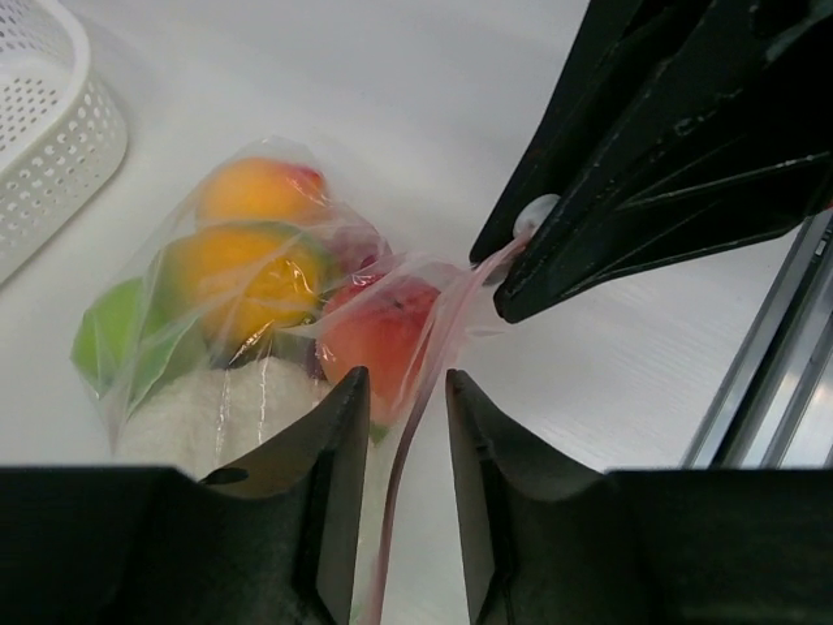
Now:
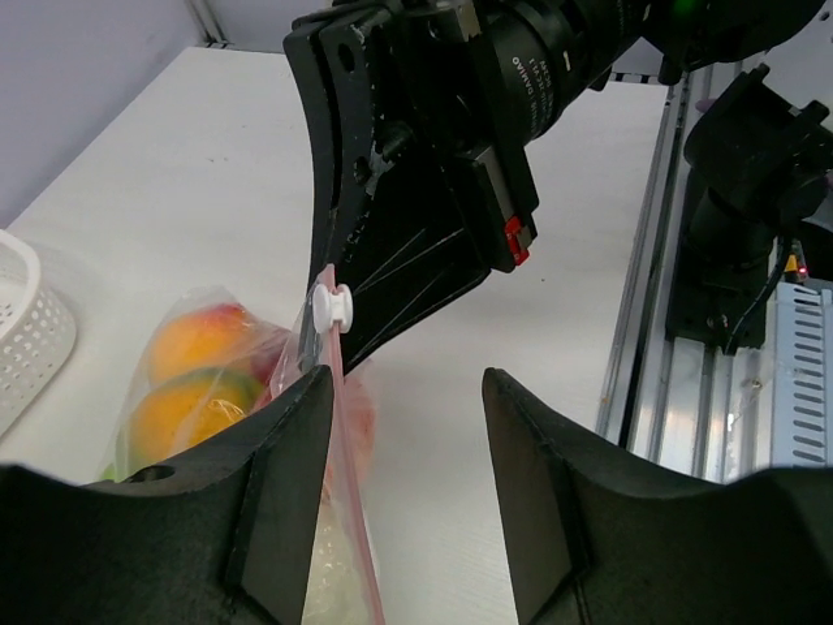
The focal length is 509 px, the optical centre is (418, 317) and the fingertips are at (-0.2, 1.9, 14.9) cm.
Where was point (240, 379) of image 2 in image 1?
[317, 249]
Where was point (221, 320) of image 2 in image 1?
[298, 181]
